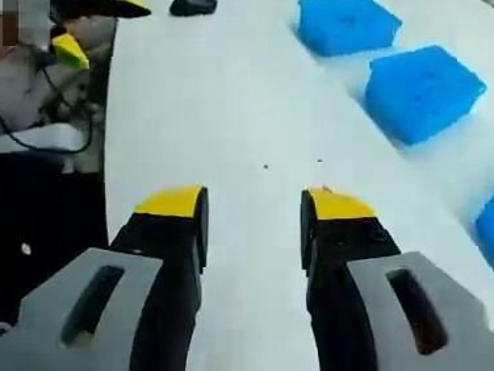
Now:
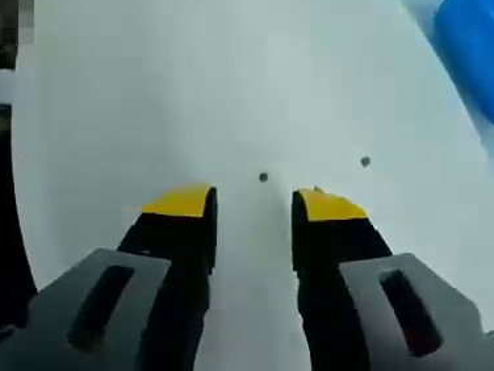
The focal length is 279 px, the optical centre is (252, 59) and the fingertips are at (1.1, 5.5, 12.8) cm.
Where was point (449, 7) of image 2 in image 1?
[372, 86]
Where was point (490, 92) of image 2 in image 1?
[402, 127]
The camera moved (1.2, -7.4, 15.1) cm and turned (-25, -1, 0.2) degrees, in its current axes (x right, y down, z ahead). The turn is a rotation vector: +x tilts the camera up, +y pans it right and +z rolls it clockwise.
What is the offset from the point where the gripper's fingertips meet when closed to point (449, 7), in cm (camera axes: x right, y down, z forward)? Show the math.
Same point in image 1: (372, 86)
Lens distortion: too large to triangulate
Estimated depth ≈ 17.2 cm
Right of the camera ≈ 15.1 cm
Down from the camera ≈ -4.0 cm
Offset = (right, down, depth) − fingertips = (15.1, -4.0, 17.2) − (1.1, 5.5, 12.8) = (14.0, -9.5, 4.4) cm
Is that point where the fingertips would close? no
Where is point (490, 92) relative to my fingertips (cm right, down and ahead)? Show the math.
Same point in image 1: (402, 127)
Lens distortion: noticeable, but triangulation still works here
Without the rotation = (402, 127) rotated by (25, 1, -0.2) degrees = (407, 3)
Shift in y = 3 − 92 = -89 px
Pixels from centre = 3 − 59 = -56 px
Depth = (focal length × move down − pixels from centre × move ahead) / shift = (279 × (-7.4) − (-56) × 15.1) / (-89) = (-2064.6 − (-845.6)) / (-89) = -1219 / (-89) = 13.7 cm
Right of the camera ≈ 16.2 cm
Down from the camera ≈ 2.3 cm
Offset = (right, down, depth) − fingertips = (16.2, 2.3, 13.7) − (1.1, 5.5, 12.8) = (15.1, -3.2, 0.9) cm
Is that point where the fingertips would close? no
